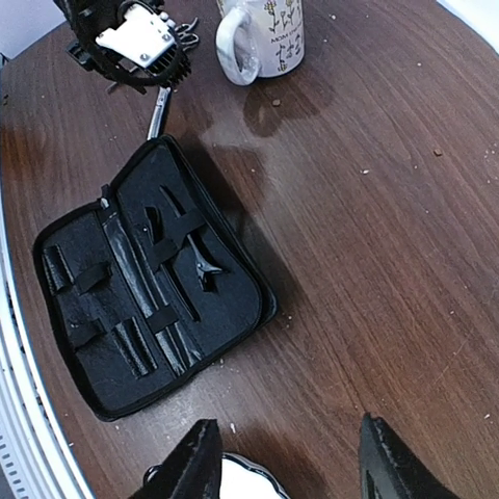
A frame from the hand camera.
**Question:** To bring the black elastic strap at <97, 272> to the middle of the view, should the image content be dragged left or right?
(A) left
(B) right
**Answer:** B

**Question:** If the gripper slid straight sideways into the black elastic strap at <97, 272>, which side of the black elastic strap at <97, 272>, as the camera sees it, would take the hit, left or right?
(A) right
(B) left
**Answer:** A

